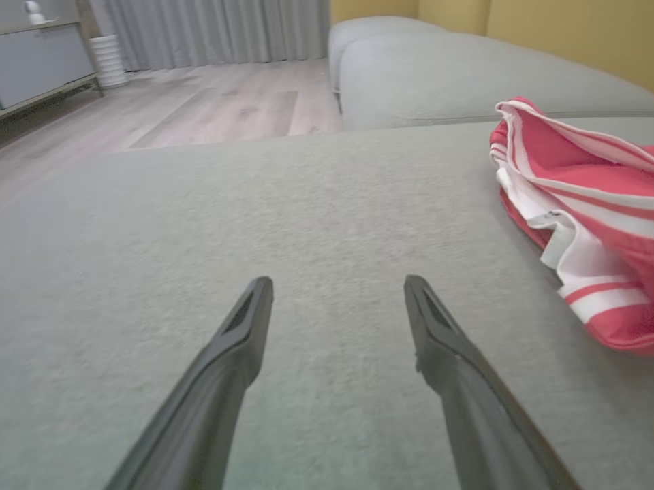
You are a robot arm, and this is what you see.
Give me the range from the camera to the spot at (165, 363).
15.1cm
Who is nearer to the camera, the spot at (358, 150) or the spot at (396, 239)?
the spot at (396, 239)
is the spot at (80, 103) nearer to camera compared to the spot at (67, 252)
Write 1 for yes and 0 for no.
0
